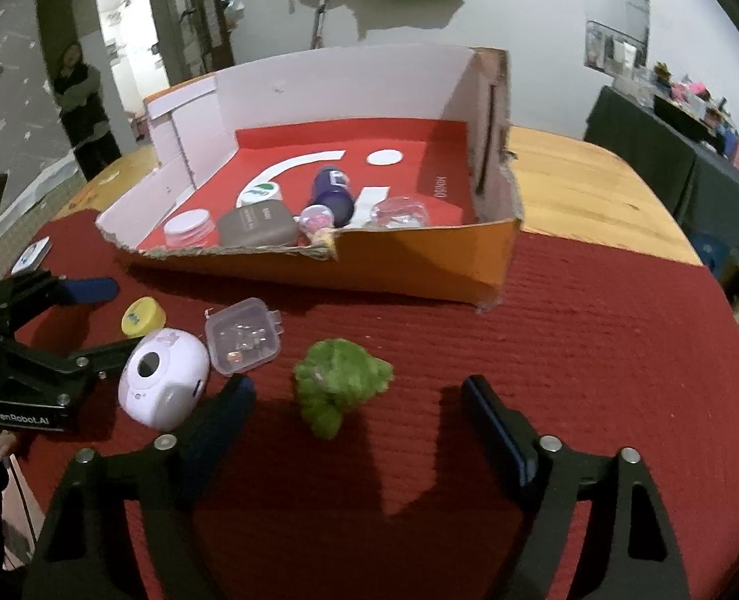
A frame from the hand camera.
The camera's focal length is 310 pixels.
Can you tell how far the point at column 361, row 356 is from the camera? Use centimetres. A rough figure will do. Looks like 11 cm.
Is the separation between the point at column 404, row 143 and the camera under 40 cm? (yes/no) Yes
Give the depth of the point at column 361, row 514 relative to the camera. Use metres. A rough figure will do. That's 0.09 m.
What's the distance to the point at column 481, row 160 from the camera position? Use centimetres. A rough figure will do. The point at column 481, row 160 sits about 21 cm away.
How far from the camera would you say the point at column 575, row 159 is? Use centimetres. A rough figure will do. I'd say 29 cm.
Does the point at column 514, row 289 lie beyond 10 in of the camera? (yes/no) No
